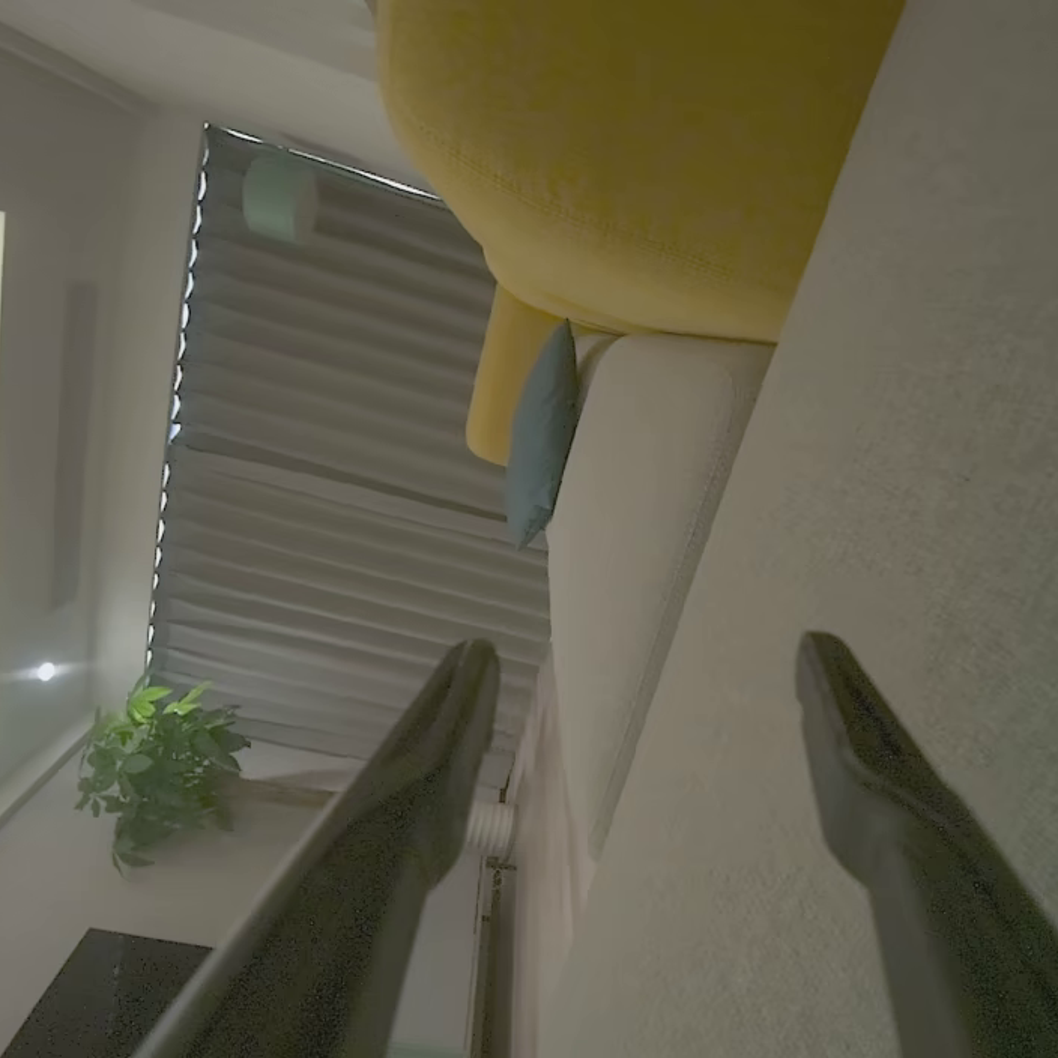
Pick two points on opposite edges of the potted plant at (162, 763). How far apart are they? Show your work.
True size ~ 71.0 cm
Endpoints: (79, 801), (234, 732)
Size in pixels = sqrt((234 - 79)**2 + (801 - 732)**2) = 170 px
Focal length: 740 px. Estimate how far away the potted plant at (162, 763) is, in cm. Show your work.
Distance from the camera = focal length * true size / size in pixels = 740 * 71.0 / 170 = 309.1 cm
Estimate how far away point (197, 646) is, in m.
3.97
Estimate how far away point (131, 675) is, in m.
3.96
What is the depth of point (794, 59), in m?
0.48
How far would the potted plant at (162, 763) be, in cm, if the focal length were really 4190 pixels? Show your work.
Distance from the camera = focal length * true size / size in pixels = 4190 * 71.0 / 170 = 1749.9 cm
